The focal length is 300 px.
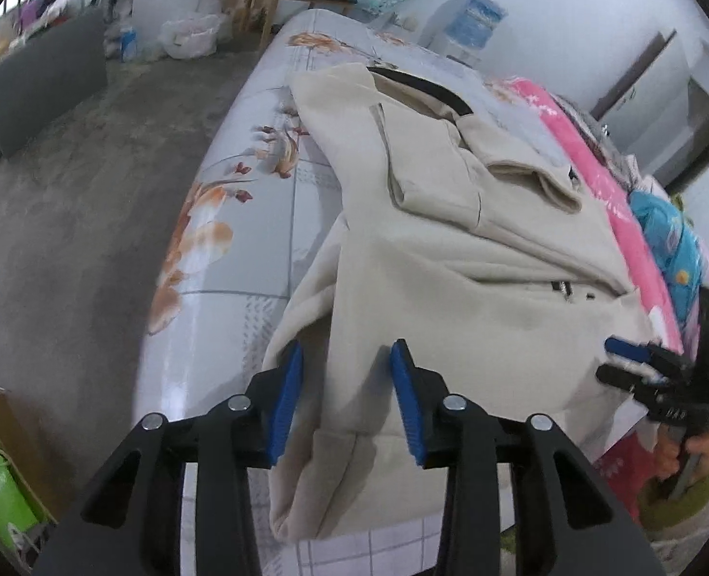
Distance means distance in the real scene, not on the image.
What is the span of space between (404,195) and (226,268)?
0.380 feet

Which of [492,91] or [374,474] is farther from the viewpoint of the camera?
[492,91]

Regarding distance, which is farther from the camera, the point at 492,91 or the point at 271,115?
the point at 492,91

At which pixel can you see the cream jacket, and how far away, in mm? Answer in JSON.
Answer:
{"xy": [443, 258], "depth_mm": 170}

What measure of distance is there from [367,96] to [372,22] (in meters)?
1.82

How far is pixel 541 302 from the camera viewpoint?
0.20 m

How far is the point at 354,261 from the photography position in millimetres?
135

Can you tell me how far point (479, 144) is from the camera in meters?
0.24

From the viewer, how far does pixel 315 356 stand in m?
0.13

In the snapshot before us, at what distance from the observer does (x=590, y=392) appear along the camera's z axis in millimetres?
182

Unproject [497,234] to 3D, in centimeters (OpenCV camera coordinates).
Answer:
(10.7, -3.9, 20.0)

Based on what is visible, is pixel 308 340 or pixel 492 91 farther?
pixel 492 91

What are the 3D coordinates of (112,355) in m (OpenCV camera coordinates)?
(-0.498, 0.147, 0.451)

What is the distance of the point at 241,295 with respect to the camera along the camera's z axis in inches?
5.14

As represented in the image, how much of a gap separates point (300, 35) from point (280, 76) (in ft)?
0.54

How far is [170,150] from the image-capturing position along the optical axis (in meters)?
0.68

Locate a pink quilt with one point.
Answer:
(602, 176)

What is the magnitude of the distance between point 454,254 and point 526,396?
0.10 meters

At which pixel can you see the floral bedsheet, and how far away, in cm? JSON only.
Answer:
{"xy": [251, 201], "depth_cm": 15.3}

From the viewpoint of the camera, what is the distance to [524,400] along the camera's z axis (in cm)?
15.6
